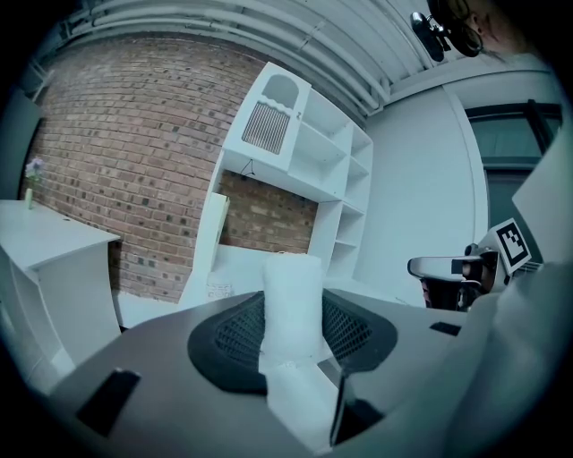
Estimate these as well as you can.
What is the depth value of the spot at 166,169? Roughly is fine.
57 centimetres
Tell me the distance from the viewpoint to the slatted grille. Roughly is fine.
52 centimetres
